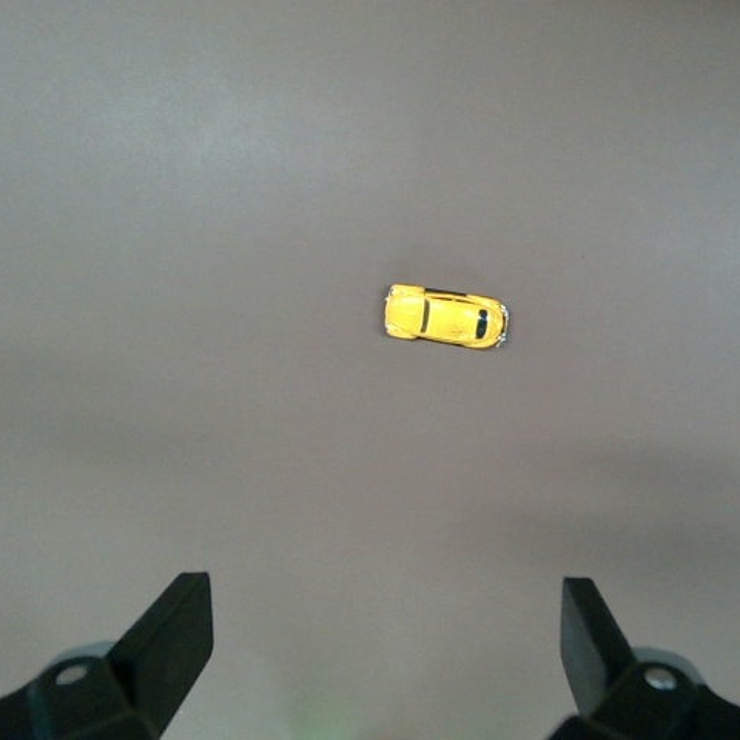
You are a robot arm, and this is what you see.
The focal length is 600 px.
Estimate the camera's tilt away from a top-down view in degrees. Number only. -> 13
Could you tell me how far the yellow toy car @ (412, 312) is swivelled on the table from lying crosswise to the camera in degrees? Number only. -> 6
